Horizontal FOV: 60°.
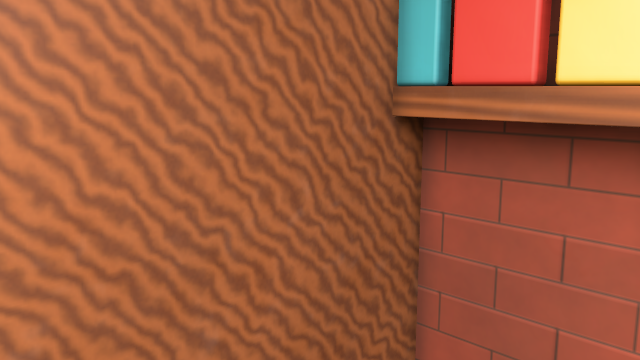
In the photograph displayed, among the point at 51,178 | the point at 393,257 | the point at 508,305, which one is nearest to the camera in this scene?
the point at 51,178

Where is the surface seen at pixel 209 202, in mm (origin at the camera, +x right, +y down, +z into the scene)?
(-143, 29, 719)

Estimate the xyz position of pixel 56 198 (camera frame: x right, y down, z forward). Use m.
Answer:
(-0.278, 0.020, 0.587)

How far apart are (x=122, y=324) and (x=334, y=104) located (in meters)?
0.43

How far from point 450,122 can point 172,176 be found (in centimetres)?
51.5

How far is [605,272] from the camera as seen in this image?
0.81 metres

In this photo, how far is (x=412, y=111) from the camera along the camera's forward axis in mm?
922

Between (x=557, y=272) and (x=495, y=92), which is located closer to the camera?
(x=495, y=92)

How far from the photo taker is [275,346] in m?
0.83

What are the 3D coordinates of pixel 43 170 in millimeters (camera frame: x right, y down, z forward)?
(-285, -10, 574)

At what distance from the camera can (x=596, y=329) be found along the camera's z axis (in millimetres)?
831

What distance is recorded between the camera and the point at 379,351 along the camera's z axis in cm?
100.7

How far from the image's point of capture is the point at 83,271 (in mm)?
616

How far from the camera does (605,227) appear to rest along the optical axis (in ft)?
2.64

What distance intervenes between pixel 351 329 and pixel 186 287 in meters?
0.34

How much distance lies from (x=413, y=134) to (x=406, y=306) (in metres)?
0.32

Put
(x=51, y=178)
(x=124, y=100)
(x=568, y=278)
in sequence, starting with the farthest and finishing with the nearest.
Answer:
(x=568, y=278) → (x=124, y=100) → (x=51, y=178)

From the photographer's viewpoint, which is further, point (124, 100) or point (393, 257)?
point (393, 257)

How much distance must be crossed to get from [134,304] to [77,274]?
82mm

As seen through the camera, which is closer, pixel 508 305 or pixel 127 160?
pixel 127 160

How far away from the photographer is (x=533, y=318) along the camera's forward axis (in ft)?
2.96

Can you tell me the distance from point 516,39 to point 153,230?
1.831 ft

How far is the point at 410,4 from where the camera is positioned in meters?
0.91
